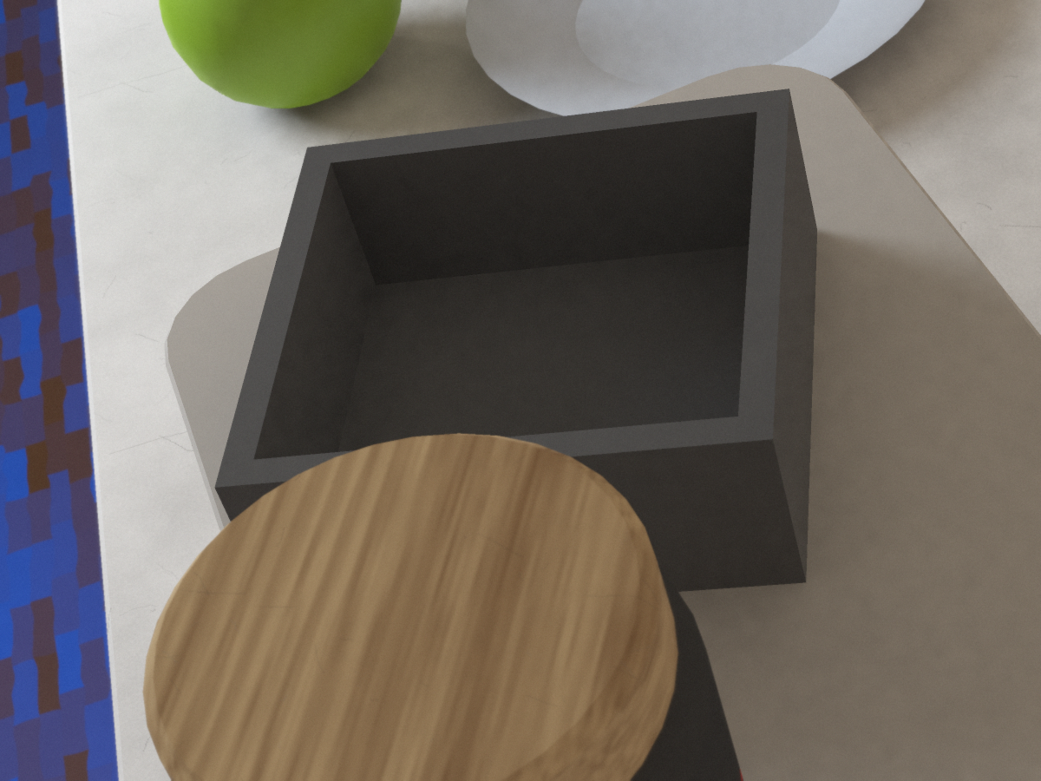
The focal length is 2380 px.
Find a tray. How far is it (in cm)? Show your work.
Position in the image: (560, 317)
Edge pixels: (258, 325), (812, 342)
Span in the image = sqrt((812 - 258)^2 + (342 - 325)^2) = 554 px
True span ≈ 10.4 cm
Distance from the camera = focal length * true span / span in the image = 2380 * 10.4 / 554 = 44.7 cm
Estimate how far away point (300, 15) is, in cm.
78.5
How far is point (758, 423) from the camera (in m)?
0.397
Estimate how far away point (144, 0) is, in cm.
91.3
